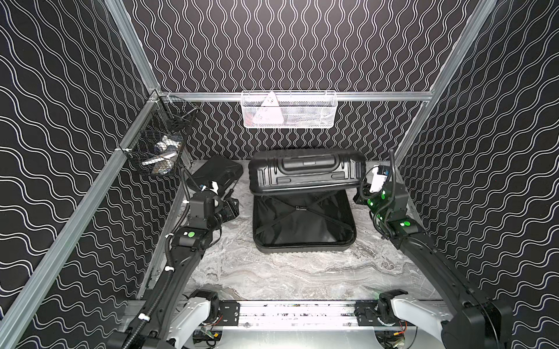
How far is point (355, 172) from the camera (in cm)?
69.5
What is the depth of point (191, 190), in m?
1.092
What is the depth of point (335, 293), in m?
0.805
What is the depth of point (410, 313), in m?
0.576
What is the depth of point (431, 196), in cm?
97.0
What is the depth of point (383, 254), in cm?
89.4
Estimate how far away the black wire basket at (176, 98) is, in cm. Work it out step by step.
Edge pixels: (155, 90), (198, 107)
True size ≈ 19.0 cm
Size in the image = √((198 − 155)² + (107 − 90)²) = 46 px
Focal length ≈ 220 px
Distance from the camera = focal length × true size ÷ size in the image = 220 × 19.0 ÷ 46 = 90.9 cm
